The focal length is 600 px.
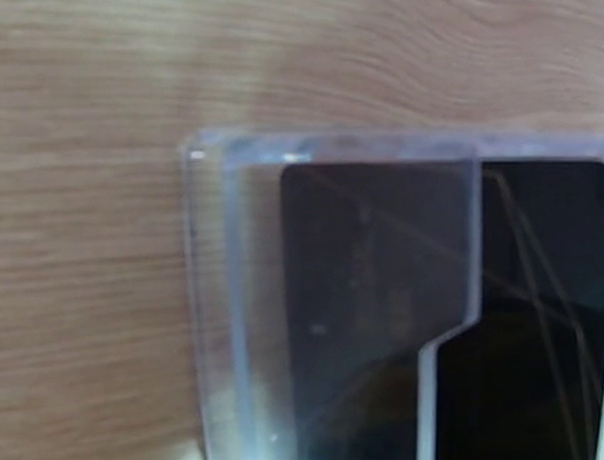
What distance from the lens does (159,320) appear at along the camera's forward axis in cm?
9.8

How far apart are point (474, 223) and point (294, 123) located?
0.144 ft

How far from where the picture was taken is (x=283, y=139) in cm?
10.8

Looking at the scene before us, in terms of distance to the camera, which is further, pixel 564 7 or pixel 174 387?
pixel 564 7

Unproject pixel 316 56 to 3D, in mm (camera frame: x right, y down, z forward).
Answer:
(2, -33, 110)

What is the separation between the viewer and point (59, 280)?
87 millimetres

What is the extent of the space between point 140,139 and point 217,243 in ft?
0.07

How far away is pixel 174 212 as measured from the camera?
0.321 feet

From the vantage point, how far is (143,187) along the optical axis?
94mm

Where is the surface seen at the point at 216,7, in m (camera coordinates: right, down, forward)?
(-0.015, -0.038, 0.098)

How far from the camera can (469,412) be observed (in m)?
0.08

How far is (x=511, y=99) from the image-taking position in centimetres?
14.6

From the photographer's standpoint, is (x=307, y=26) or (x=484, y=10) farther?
(x=484, y=10)

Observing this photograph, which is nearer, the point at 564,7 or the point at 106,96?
the point at 106,96

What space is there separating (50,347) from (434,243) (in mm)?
60

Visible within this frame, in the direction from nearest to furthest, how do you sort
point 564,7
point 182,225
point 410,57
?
point 182,225 < point 410,57 < point 564,7

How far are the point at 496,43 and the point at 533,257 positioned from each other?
0.08m

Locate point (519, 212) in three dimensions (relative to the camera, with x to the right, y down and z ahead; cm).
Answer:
(2.9, -0.2, 7.6)

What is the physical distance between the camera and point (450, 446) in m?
0.08

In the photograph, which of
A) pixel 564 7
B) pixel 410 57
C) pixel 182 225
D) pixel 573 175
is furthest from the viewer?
pixel 564 7

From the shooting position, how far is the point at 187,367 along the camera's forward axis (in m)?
0.10
